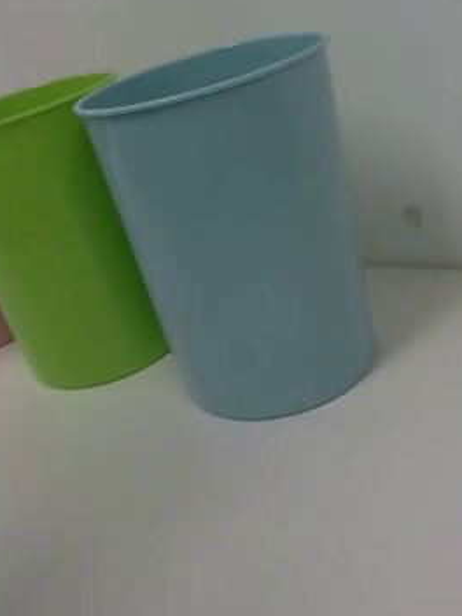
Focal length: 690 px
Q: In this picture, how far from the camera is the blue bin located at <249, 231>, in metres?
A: Estimated at 0.401 metres.
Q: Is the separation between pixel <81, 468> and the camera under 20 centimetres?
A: nope
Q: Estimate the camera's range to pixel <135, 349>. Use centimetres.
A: It's 55.8 centimetres away.
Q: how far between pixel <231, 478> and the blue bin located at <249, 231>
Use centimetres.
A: Somewhere around 15.1 centimetres.
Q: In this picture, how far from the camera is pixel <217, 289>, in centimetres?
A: 42.3 centimetres, roughly.
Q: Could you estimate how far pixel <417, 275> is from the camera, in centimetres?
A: 59.7 centimetres from the camera.
